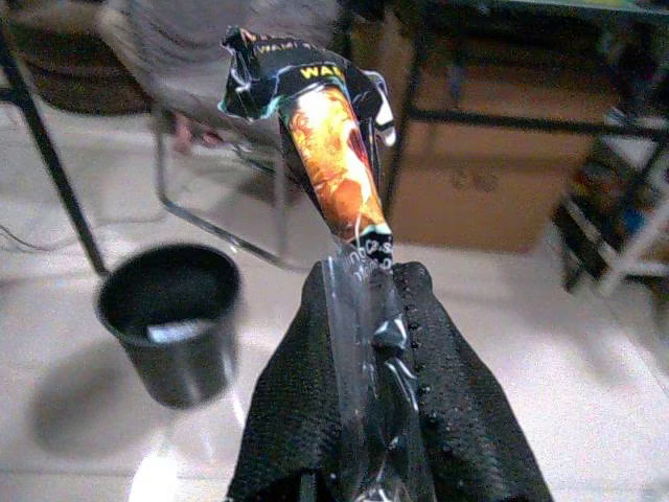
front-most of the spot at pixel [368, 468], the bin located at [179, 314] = spot at pixel [368, 468]
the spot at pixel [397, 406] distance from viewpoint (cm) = 6.1
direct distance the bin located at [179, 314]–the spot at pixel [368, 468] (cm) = 93.0
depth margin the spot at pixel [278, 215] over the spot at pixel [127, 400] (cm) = 19.4
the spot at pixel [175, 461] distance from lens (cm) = 78.0
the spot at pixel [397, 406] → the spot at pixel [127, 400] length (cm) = 94.0
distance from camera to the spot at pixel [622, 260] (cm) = 108.3
